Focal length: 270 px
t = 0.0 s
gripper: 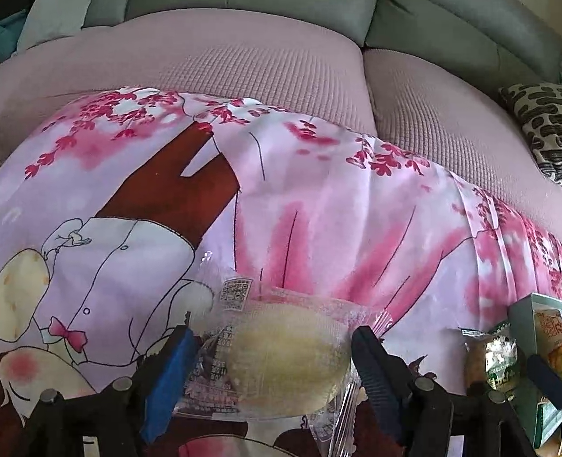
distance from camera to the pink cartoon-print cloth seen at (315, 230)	17.4 centimetres
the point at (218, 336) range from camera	10.4 centimetres
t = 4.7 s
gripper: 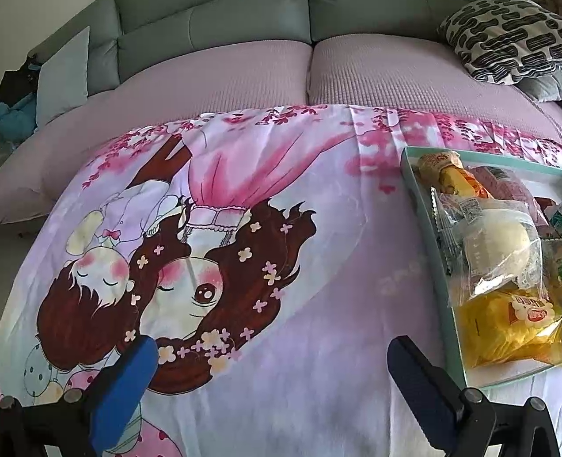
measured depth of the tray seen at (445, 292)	16.4 centimetres
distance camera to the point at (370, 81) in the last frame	43.6 centimetres
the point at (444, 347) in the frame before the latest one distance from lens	14.7 centimetres
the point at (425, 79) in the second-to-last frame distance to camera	46.4 centimetres
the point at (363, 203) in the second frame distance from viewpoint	25.2 centimetres
